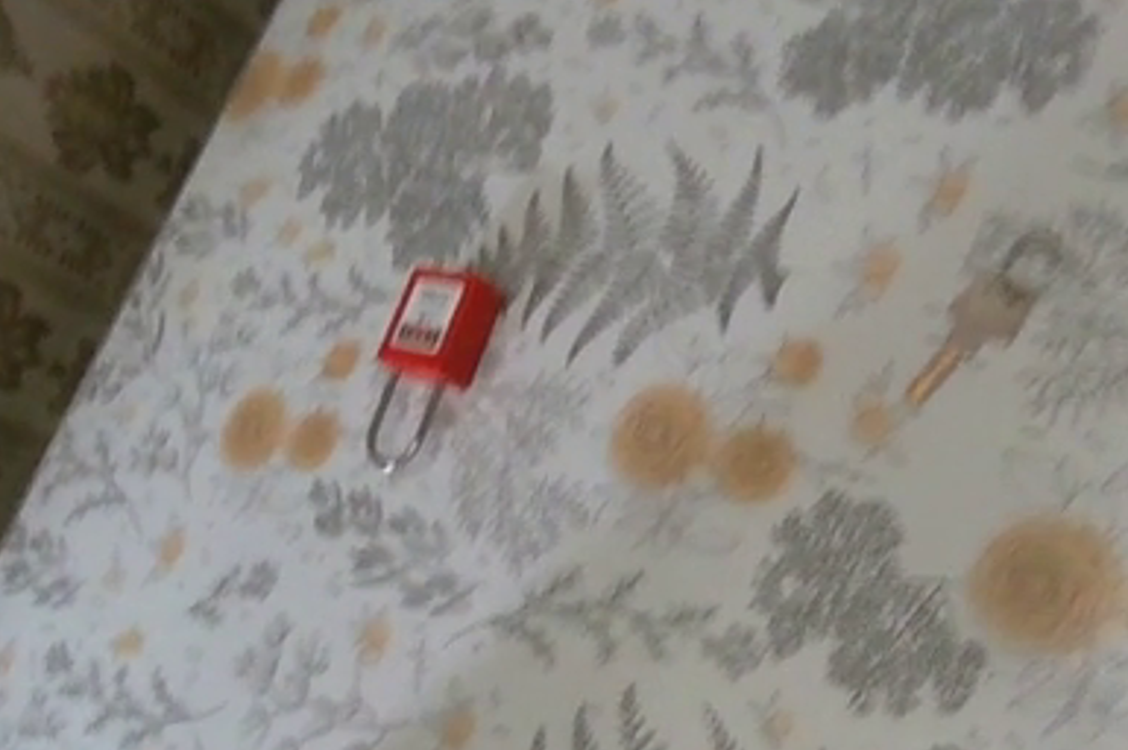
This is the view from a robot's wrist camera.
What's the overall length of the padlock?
About 8.7 centimetres.
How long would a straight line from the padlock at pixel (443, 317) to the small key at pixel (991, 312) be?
Best guess: 21.6 centimetres.
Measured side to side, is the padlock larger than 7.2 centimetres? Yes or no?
No.
